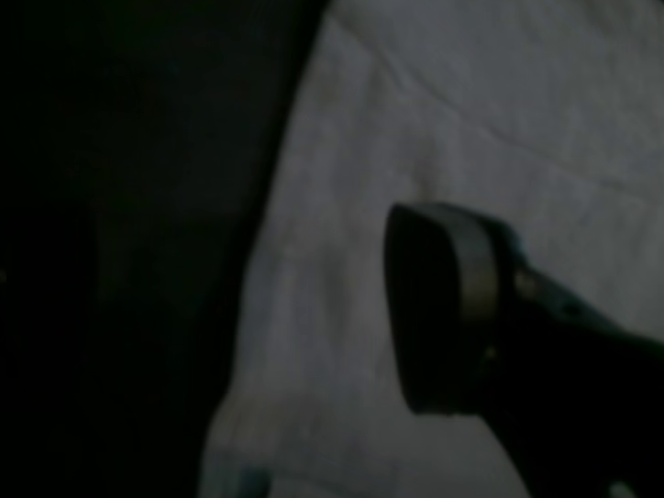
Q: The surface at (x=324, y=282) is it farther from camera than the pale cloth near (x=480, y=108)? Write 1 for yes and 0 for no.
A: 0
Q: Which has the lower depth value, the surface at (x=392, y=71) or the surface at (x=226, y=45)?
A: surface at (x=226, y=45)
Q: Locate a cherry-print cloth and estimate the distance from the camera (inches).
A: Not visible.
